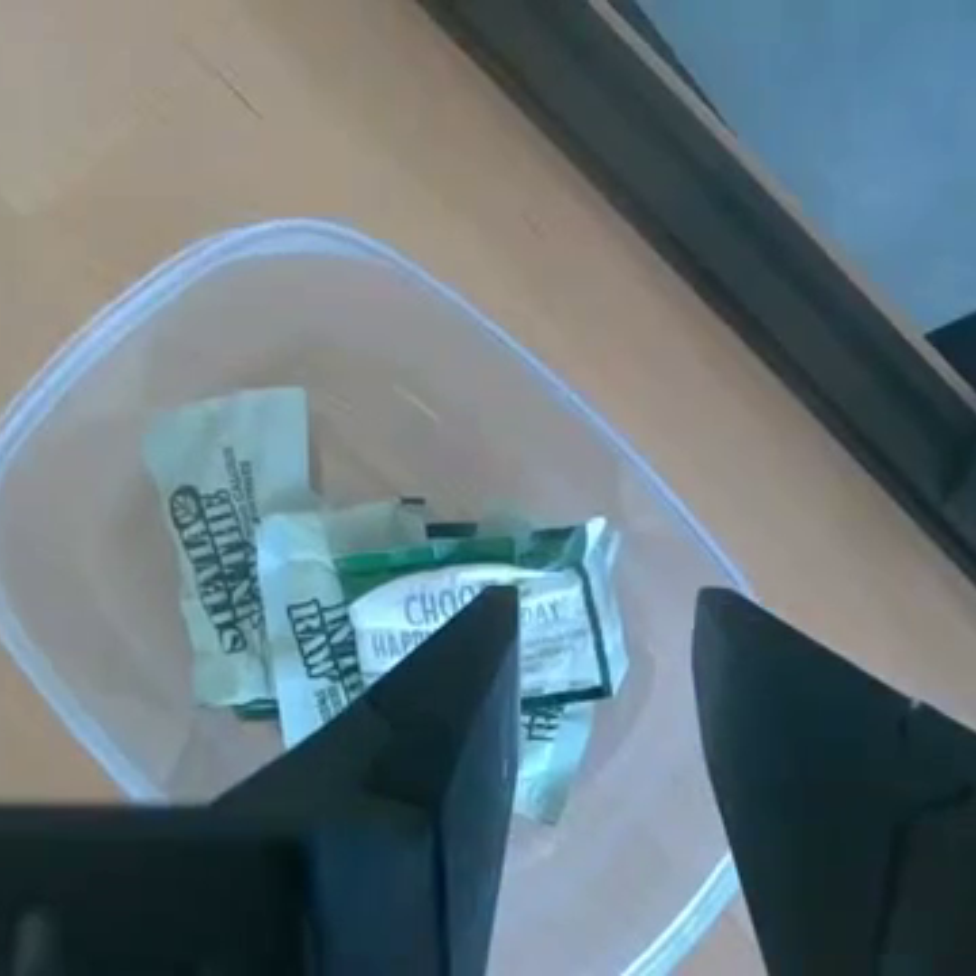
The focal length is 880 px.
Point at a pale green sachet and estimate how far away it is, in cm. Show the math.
Position in the image: (229, 445)
Edges: (223, 397), (244, 711)
Size in pixels = sqrt((244 - 223)^2 + (711 - 397)^2) = 315 px
Real size ≈ 6.3 cm
Depth = focal length * real size / size in pixels = 880 * 6.3 / 315 = 17.6 cm
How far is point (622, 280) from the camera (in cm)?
20.7
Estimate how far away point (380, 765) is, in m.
0.062
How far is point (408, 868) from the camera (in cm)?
4.9
